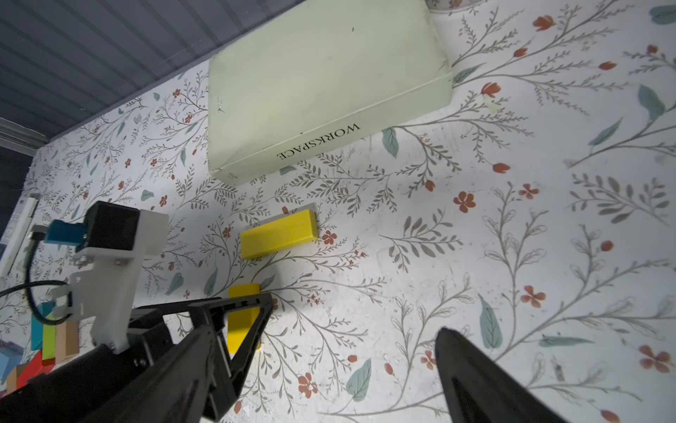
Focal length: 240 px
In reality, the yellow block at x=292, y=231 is 3.1 cm wide.
